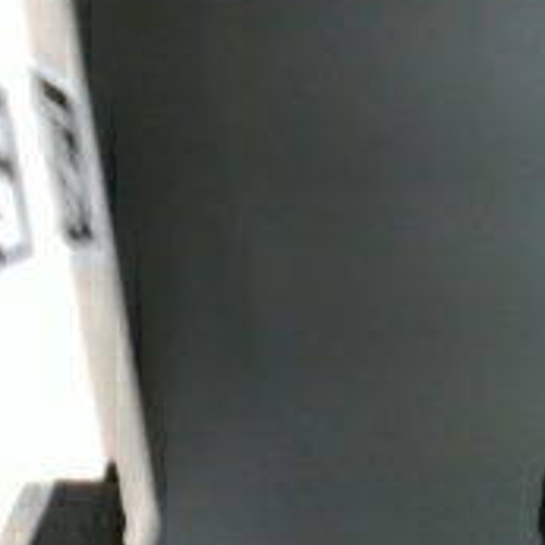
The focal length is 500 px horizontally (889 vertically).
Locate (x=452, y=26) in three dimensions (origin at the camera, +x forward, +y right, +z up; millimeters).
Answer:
(129, 48, 37)

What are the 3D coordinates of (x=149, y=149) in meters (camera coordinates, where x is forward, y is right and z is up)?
(0.131, -0.032, 0.018)

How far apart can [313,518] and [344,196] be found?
0.163 feet

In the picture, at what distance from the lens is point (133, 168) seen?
131mm

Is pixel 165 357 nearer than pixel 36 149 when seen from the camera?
No

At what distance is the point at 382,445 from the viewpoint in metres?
0.135

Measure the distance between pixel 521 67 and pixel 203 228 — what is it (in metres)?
0.088

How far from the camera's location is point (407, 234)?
0.433 feet

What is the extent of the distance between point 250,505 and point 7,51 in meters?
0.083

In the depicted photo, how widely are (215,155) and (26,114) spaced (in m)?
0.045

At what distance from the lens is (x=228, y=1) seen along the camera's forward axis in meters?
0.129

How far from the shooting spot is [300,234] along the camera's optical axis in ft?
0.433

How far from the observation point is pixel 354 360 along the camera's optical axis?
13.4 cm

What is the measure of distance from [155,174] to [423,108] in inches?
2.81

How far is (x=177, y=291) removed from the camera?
0.133 meters

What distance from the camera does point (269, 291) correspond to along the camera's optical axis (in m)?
0.133

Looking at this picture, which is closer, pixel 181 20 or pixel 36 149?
pixel 36 149

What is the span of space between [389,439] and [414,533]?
16 mm

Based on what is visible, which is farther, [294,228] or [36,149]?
[294,228]

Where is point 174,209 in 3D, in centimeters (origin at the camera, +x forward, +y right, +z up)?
(13.2, -2.6, 0.9)

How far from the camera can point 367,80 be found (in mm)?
130
